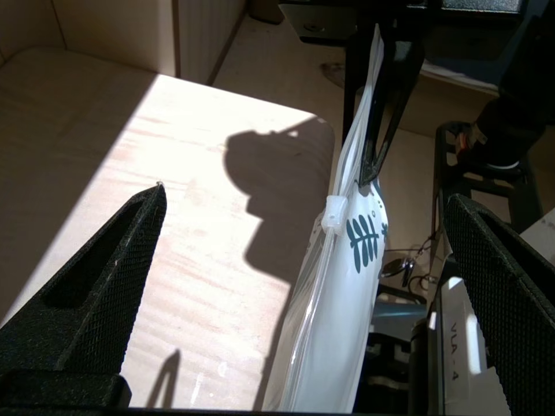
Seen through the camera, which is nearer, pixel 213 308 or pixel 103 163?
pixel 213 308

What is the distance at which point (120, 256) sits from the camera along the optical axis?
8.6 centimetres

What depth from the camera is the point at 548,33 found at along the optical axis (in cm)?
43.3

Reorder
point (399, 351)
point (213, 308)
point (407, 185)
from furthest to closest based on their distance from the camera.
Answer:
point (407, 185), point (399, 351), point (213, 308)

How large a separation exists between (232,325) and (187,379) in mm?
48

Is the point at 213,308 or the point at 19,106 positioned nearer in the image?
the point at 213,308

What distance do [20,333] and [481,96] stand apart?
1.629 meters

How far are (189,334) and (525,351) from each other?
230 millimetres

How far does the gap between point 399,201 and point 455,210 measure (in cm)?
137.3

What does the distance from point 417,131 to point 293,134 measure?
4.544ft

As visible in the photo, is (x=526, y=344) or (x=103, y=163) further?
(x=103, y=163)

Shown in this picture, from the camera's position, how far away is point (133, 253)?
0.093m

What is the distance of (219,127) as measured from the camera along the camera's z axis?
1.290 ft

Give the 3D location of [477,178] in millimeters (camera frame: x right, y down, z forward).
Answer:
(316, -46, 590)

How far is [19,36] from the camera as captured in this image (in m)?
0.386

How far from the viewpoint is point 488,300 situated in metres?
0.095

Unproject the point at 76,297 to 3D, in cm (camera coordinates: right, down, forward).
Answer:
(-4.4, 2.0, 8.1)

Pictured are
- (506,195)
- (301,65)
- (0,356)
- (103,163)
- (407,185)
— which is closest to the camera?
(0,356)

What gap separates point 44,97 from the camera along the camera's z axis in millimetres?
375

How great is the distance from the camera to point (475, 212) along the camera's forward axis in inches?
4.18

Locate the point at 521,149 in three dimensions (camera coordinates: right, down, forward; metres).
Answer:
(0.361, -0.086, 0.550)

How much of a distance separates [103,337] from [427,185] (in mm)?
1552

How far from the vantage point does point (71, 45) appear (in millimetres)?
414
